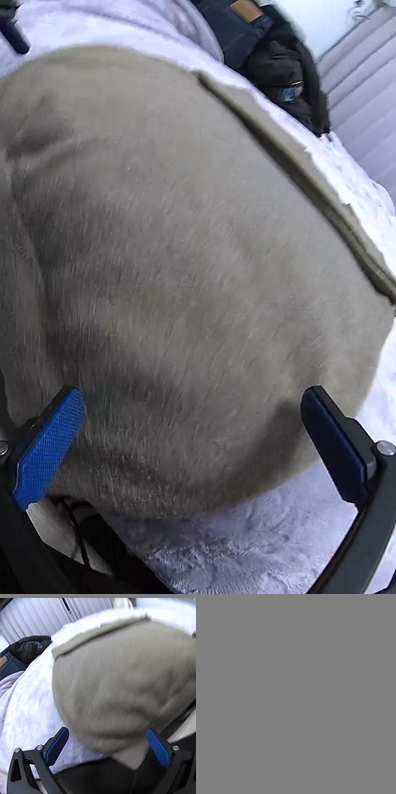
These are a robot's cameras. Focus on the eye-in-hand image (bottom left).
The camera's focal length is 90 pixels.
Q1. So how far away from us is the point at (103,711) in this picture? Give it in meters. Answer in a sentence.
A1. The distance from the camera to the point at (103,711) is 0.115 m.

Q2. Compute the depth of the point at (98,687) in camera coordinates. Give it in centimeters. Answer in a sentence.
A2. Relative to the camera, the point at (98,687) sits at a depth of 13.3 cm.

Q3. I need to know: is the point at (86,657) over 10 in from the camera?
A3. no

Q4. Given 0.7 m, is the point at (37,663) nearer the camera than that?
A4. yes

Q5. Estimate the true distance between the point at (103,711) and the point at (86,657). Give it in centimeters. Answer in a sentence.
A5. Going straight from the point at (103,711) to the point at (86,657) covers 12.4 cm.

